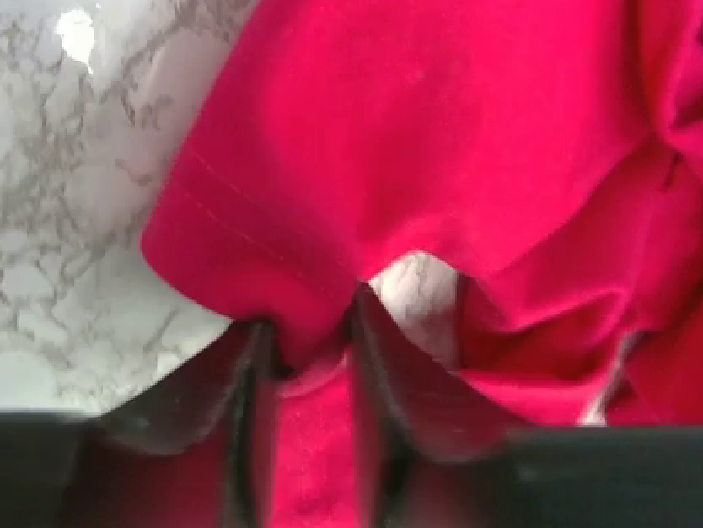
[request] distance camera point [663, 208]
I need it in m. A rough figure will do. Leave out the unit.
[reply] 0.20
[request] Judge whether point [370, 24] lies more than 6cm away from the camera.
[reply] yes
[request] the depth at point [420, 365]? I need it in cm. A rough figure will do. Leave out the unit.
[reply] 10
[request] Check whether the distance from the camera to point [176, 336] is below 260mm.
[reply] yes
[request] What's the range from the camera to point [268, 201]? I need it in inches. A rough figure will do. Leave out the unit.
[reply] 5
